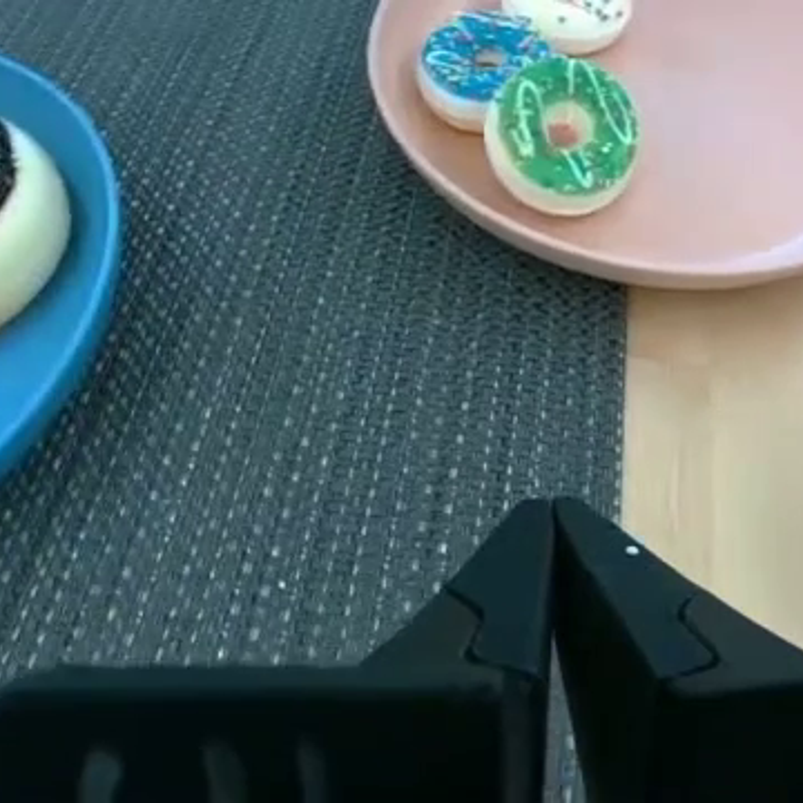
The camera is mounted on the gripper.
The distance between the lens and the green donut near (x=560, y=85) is 0.22 m.
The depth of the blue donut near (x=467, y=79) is 0.23 m.
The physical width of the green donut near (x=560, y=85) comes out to 0.04 m.
